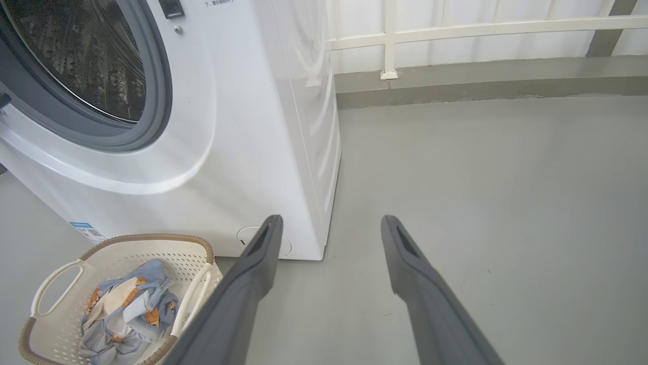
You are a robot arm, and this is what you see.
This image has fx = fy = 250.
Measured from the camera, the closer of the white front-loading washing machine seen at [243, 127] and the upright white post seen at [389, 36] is the white front-loading washing machine.
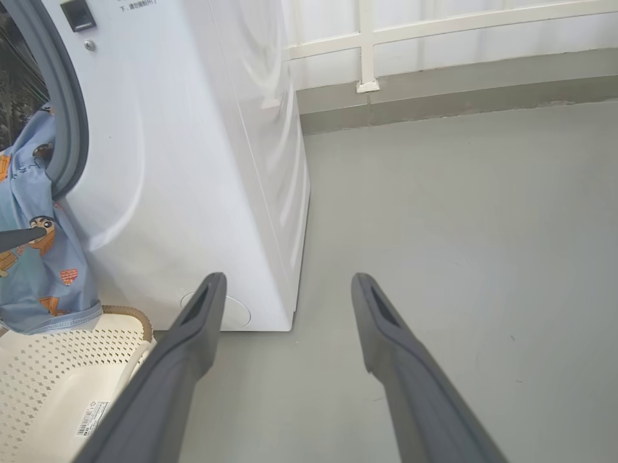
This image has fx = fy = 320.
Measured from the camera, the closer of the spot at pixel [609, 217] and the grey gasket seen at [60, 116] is the grey gasket seen at [60, 116].
